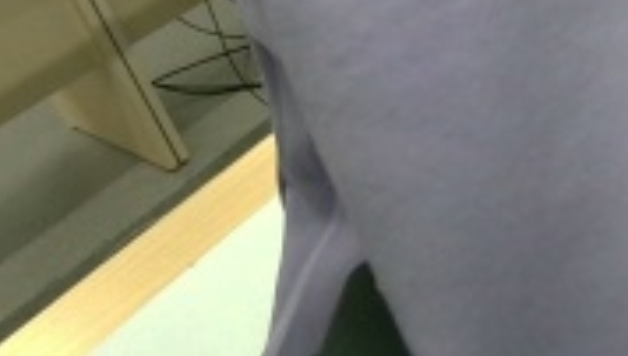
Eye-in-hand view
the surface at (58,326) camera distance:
55 cm.
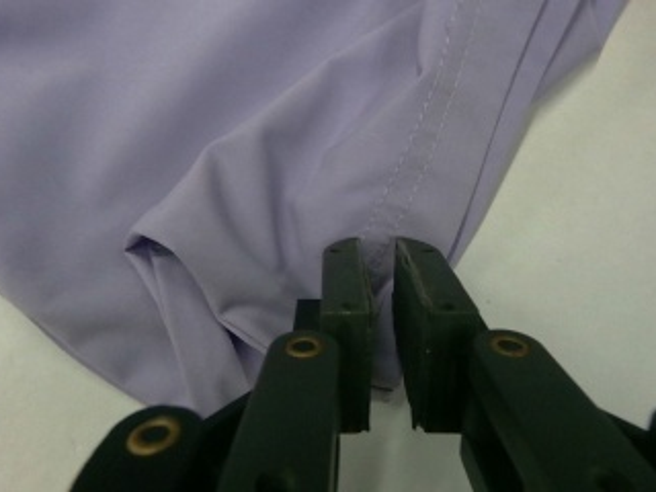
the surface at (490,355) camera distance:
6 cm.
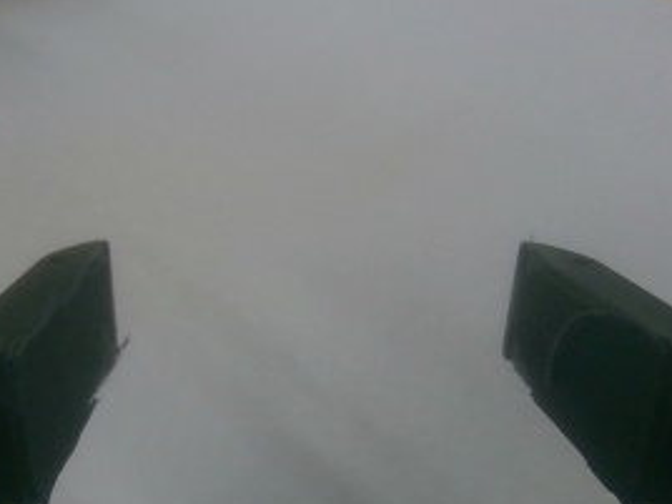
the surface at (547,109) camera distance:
29 cm.
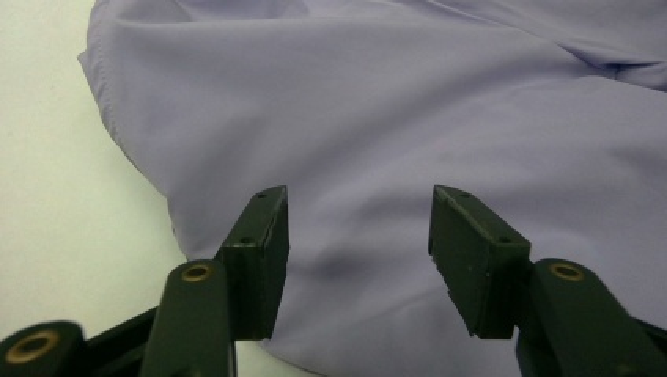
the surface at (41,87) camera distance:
19 cm.
